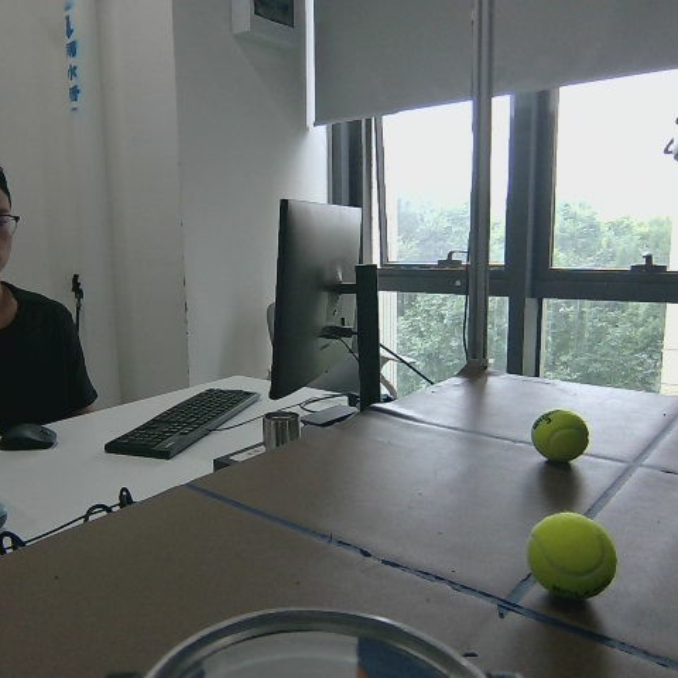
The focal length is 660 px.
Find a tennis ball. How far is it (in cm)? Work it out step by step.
Position in the image: (571, 554)
Endpoints: (572, 513), (572, 598)
Size in the image = 598 - 513 = 85 px
Physical size ~ 6.5 cm
Depth = focal length * physical size / size in the image = 660 * 6.5 / 85 = 50.5 cm
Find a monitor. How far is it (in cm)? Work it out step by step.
Position in the image: (317, 232)
Endpoints: (313, 384), (319, 204)
Size in the image = sqrt((319 - 313)**2 + (384 - 204)**2) = 180 px
Physical size ~ 32.5 cm
Depth = focal length * physical size / size in the image = 660 * 32.5 / 180 = 119.2 cm
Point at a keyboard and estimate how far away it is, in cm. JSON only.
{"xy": [163, 437], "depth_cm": 125.6}
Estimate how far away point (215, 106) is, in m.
2.509
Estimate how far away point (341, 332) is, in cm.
130.0
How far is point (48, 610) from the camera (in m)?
0.537
